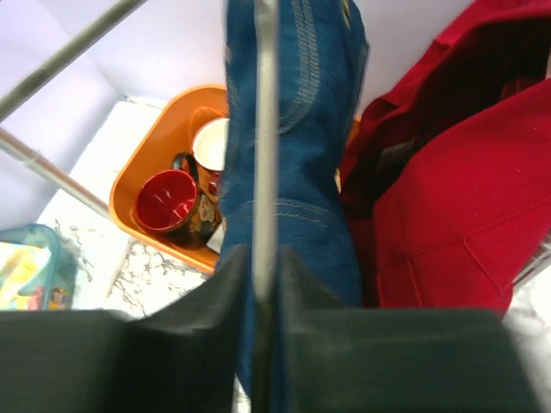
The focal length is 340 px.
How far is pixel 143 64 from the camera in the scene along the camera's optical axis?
71.2 cm

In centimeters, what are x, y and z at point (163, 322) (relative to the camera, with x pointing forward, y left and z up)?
(6.9, 2.4, -2.3)

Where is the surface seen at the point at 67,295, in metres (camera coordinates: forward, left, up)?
(0.621, 0.390, -0.162)

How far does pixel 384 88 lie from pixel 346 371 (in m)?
0.522

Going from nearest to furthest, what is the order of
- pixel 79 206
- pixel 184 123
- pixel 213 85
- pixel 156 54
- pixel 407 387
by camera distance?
pixel 407 387 < pixel 213 85 < pixel 184 123 < pixel 156 54 < pixel 79 206

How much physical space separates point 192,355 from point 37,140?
0.859 metres

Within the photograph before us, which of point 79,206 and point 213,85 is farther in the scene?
point 79,206

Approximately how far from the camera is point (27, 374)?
31 millimetres

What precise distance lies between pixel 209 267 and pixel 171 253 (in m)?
0.058

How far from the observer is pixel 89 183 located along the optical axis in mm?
754

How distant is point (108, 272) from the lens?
2.060 ft

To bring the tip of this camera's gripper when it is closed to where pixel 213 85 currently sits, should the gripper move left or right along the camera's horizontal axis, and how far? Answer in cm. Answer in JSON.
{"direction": "left", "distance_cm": 10.0}

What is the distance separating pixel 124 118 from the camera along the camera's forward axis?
819mm

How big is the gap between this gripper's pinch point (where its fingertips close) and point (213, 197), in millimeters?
443

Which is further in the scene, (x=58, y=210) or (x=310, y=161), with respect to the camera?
(x=58, y=210)

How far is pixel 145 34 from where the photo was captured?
0.621m

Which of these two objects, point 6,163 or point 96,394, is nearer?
point 96,394

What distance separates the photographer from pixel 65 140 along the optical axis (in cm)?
77.8

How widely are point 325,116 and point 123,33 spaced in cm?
61.9

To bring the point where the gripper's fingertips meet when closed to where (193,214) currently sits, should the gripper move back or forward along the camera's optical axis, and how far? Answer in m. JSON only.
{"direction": "forward", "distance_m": 0.365}

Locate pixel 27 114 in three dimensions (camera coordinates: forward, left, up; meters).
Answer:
(0.691, 0.519, 0.194)

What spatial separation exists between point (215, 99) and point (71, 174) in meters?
0.434

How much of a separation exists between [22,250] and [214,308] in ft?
2.506

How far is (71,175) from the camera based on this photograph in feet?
2.539

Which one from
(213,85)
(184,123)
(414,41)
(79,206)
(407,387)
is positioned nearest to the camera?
(407,387)

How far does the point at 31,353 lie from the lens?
3.2cm

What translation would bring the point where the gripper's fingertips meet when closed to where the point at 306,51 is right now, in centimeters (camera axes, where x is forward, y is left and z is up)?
(5.8, -2.3, 11.7)
